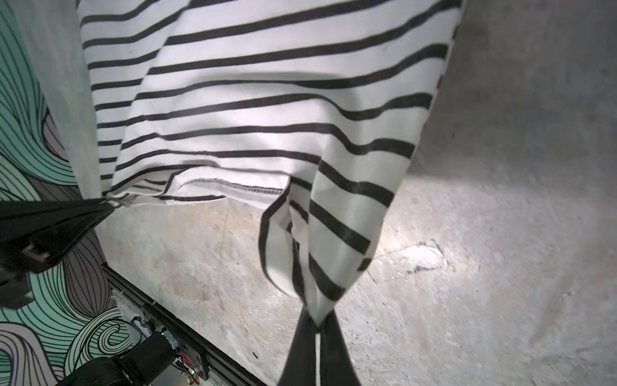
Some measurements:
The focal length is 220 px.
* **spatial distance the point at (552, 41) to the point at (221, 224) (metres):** 0.258
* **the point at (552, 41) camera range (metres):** 0.088
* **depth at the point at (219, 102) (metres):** 0.148
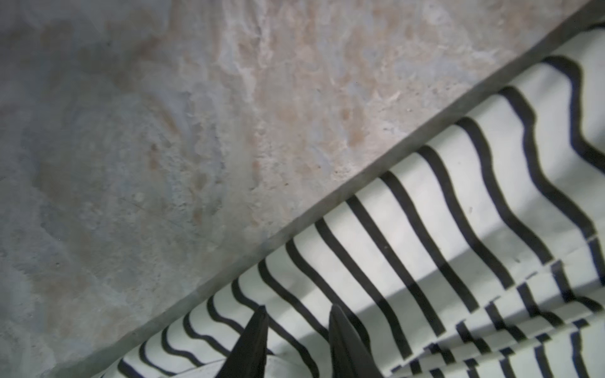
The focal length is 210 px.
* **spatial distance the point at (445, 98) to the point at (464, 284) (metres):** 0.085
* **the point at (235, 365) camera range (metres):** 0.060
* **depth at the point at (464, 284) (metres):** 0.107
